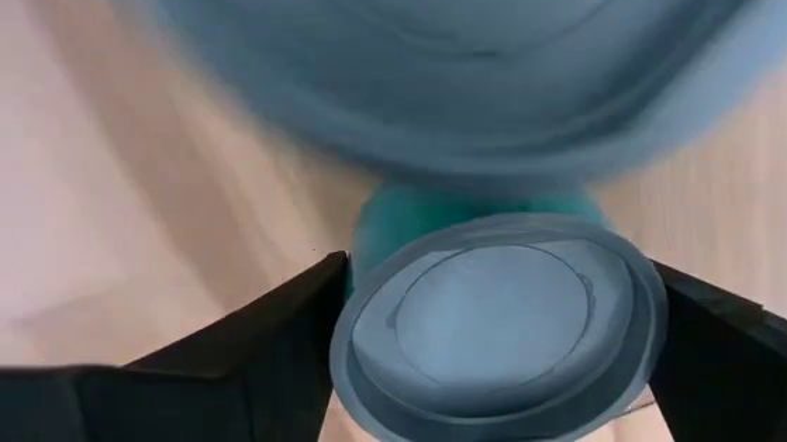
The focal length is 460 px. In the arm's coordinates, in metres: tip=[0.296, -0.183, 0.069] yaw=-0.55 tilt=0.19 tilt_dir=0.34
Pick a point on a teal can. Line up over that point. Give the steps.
Teal can: at (496, 323)
Going straight down, the gripper lands at: (494, 267)
Offset right in the image ≈ -0.004 m
Offset up in the image ≈ -0.003 m
Image right, in the arm's axes = (cos(yaw), sin(yaw)) = (cos(-0.55), sin(-0.55)) = (0.853, -0.523)
Image up, in the arm's axes = (-sin(yaw), cos(yaw)) = (0.523, 0.853)
Move = offset right × image right + offset up × image up = -0.004 × (0.853, -0.523) + (-0.003) × (0.523, 0.853) = (-0.005, 0.000) m
Target = tip + move = (0.296, -0.183) + (-0.005, 0.000) = (0.291, -0.183) m
Length of the move = √((-0.005)² + 0.000²) = 0.005 m
Lined up before moving (within 0.02 m)? 0.005 < 0.02, so yes
